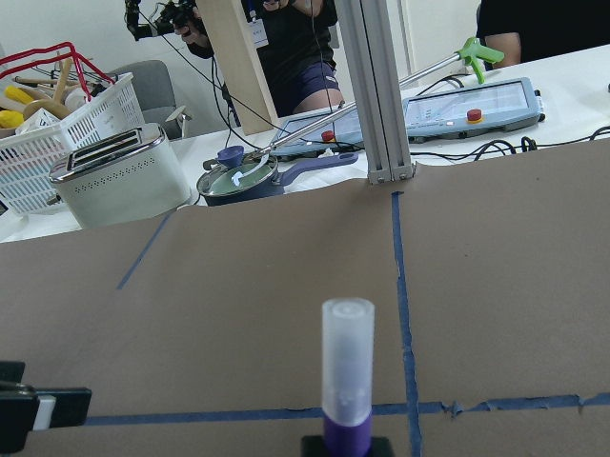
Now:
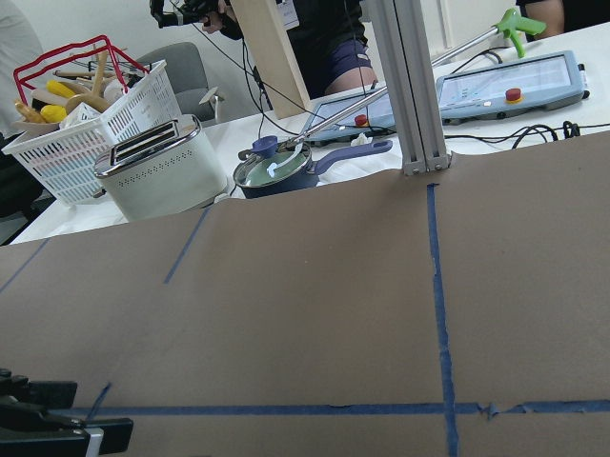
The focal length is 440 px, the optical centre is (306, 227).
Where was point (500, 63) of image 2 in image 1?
[462, 87]
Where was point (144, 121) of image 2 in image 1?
[106, 131]
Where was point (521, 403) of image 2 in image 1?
[485, 400]
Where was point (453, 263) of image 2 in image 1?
[416, 266]
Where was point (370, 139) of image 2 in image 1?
[336, 153]
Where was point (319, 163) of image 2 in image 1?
[285, 174]
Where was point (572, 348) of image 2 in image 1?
[534, 346]
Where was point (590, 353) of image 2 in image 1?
[552, 350]
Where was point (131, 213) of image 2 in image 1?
[86, 222]
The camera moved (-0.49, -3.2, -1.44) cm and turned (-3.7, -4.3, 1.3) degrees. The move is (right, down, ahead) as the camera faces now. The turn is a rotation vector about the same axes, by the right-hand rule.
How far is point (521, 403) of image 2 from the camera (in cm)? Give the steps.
Same point in image 1: (485, 400)
Lens distortion: small
With the camera's turn undone = (485, 400) rotated by (3.7, 4.3, -1.3) degrees = (524, 369)
Disparity in y = 369 - 403 = -34 px
Pixels from centre = 369 - 227 = 142 px
Depth = (focal length * move down - pixels from centre * move ahead) / disparity = (440 * (-3.2) - 142 * (-1.44)) / (-34) = (-1408 - (-204.48)) / (-34) = -1203.52 / (-34) = 35.4 cm
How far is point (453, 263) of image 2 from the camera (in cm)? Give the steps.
Same point in image 1: (416, 266)
Lens distortion: small
With the camera's turn undone = (416, 266) rotated by (3.7, 4.3, -1.3) degrees = (452, 235)
Disparity in y = 235 - 263 = -28 px
Pixels from centre = 235 - 227 = 8 px
Depth = (focal length * move down - pixels from centre * move ahead) / disparity = (440 * (-3.2) - 8 * (-1.44)) / (-28) = (-1408 - (-11.52)) / (-28) = -1396.48 / (-28) = 49.9 cm
